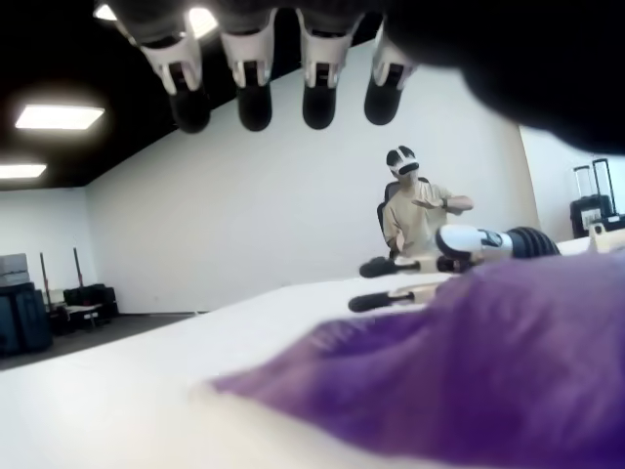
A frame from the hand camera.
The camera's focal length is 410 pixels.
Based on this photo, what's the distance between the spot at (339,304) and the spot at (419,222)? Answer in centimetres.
~215.2 cm

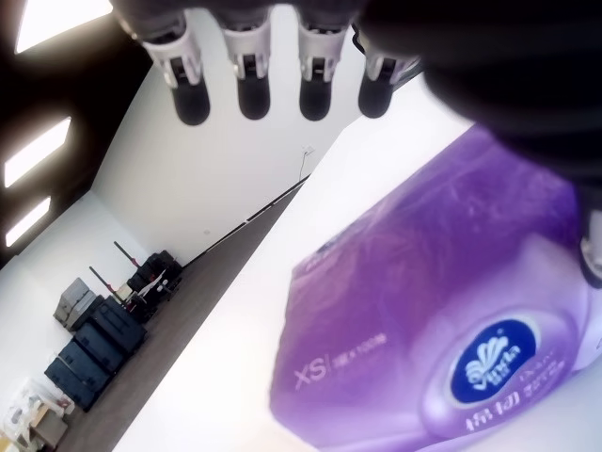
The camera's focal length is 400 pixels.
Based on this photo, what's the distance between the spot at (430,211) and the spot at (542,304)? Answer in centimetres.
~4.5 cm

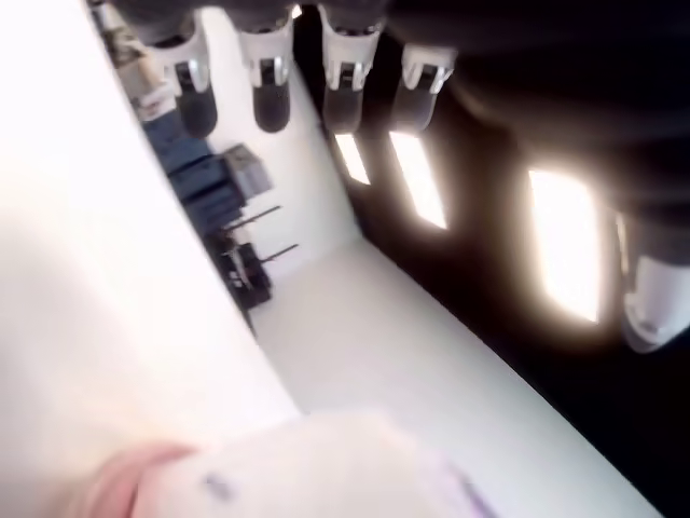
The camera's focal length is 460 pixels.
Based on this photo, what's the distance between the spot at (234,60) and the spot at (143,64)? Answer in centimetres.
~136.1 cm

